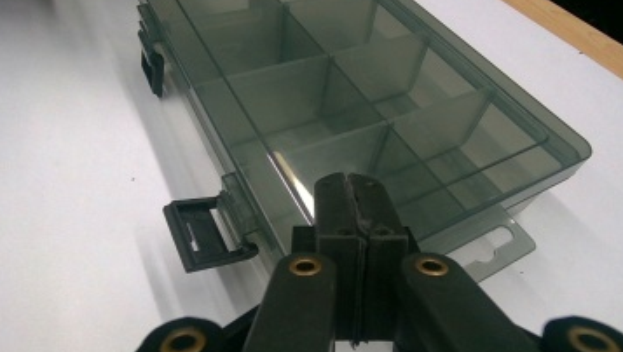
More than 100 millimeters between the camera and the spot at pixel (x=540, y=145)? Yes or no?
yes
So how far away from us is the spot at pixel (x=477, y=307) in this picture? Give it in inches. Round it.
It's 2 inches away.
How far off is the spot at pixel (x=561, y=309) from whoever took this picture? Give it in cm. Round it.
The camera is 16 centimeters from the spot at pixel (x=561, y=309).
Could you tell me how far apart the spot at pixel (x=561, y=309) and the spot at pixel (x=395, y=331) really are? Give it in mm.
It's about 121 millimeters.
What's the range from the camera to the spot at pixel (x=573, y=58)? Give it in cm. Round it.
The camera is 28 centimeters from the spot at pixel (x=573, y=58).
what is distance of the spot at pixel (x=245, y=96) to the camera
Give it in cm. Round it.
That's 17 centimeters.
